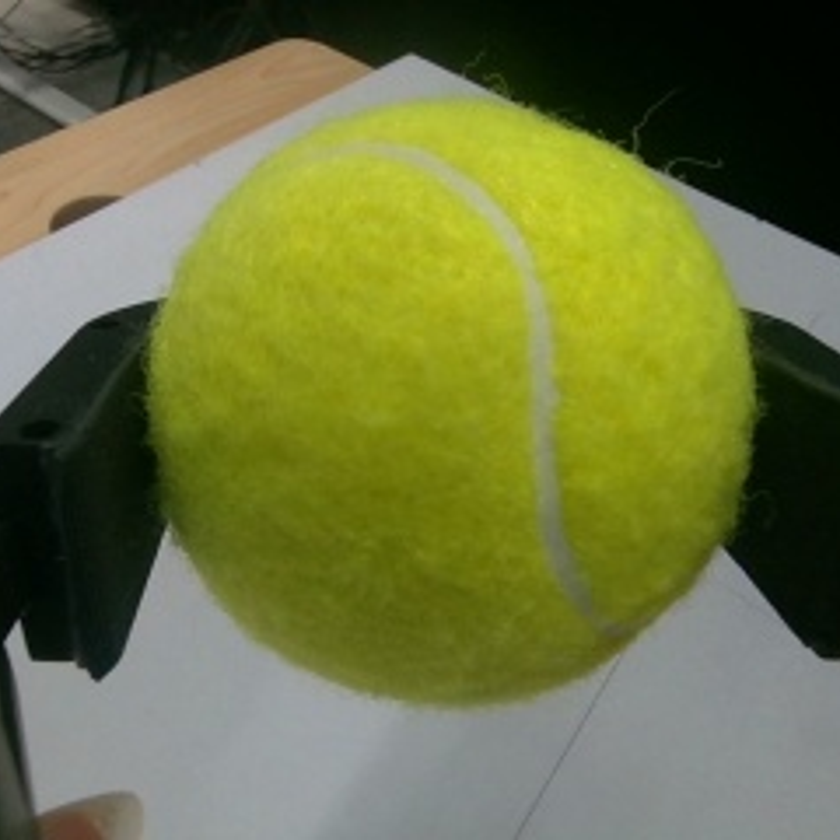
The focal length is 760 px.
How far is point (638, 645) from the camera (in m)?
0.251
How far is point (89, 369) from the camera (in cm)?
8.9
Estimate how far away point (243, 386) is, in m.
0.078
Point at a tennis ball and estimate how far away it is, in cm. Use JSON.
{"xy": [449, 369], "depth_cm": 7.1}
